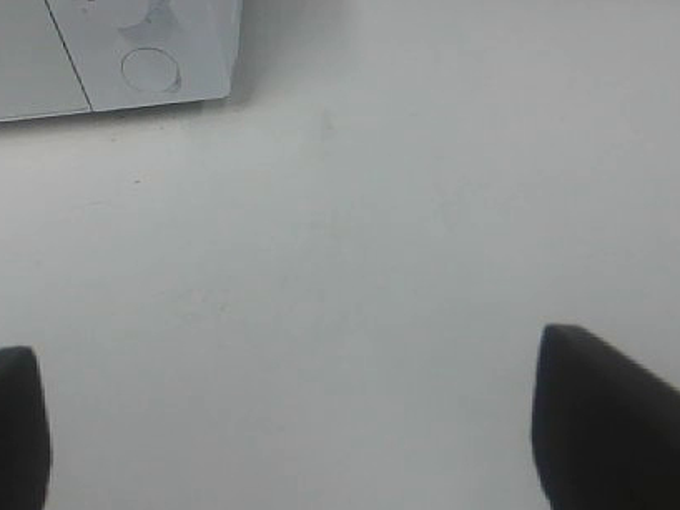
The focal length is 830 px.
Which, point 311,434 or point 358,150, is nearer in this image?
point 311,434

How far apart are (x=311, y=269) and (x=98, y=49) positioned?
0.610ft

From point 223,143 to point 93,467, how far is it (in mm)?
213

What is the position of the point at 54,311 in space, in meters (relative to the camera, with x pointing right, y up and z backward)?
(-0.151, -0.030, -0.436)

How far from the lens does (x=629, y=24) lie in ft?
1.85

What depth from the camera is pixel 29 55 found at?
0.48 m

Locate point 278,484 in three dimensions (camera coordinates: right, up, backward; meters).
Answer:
(-0.027, -0.100, -0.375)

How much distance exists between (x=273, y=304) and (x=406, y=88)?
7.26 inches

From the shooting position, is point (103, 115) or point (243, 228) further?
point (103, 115)

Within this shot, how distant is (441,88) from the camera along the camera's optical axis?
0.53 m

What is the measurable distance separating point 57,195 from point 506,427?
0.29 meters

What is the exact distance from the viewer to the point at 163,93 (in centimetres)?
51.0

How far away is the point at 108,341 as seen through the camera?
1.388 ft

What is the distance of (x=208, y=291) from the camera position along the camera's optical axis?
440 millimetres

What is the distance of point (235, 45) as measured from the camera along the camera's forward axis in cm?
53.8

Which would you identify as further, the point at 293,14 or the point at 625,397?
the point at 293,14

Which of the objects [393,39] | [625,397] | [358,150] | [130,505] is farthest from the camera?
[393,39]

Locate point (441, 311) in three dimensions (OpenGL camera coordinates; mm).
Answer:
(50, -28, -428)

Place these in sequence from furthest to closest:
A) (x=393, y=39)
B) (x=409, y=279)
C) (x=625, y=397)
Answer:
(x=393, y=39), (x=409, y=279), (x=625, y=397)

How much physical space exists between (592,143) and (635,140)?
24 mm

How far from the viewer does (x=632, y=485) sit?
0.329 feet

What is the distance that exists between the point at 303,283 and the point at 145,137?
158 millimetres

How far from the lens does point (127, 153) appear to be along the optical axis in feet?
1.67
